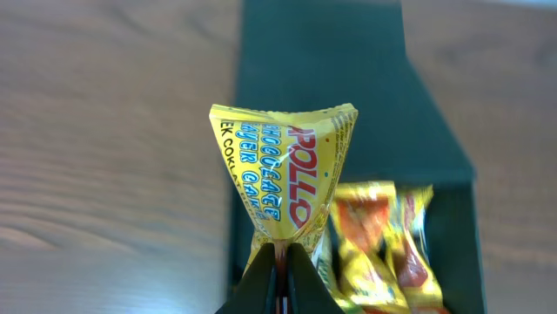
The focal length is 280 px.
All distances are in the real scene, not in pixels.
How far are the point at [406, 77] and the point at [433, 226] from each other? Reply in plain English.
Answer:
The distance is about 16.2 cm.
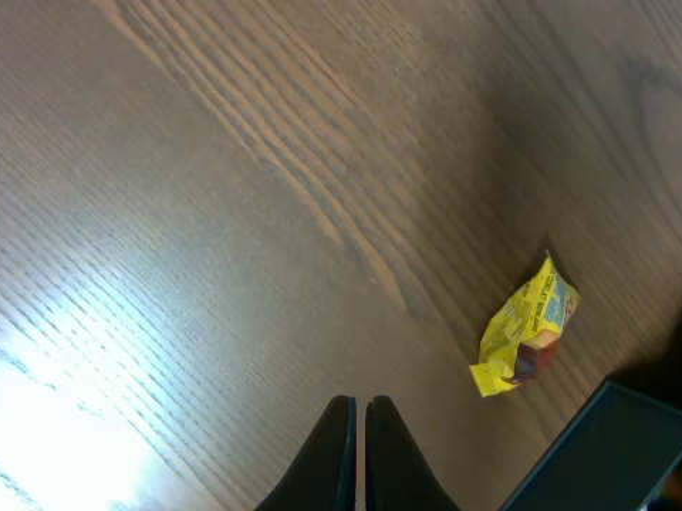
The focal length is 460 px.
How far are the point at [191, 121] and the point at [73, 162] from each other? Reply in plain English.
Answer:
The distance is about 7.5 cm.
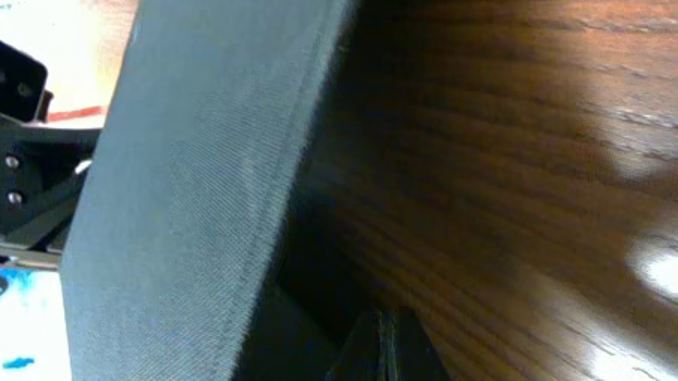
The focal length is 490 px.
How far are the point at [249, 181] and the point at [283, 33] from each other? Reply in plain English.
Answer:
The distance is about 2.5 cm.
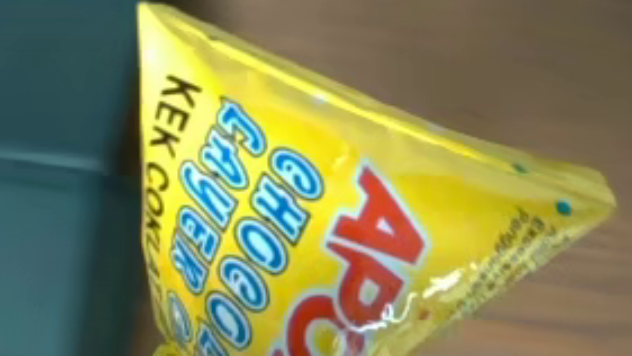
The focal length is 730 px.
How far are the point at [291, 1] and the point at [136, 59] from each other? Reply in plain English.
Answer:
The distance is about 9.6 cm.
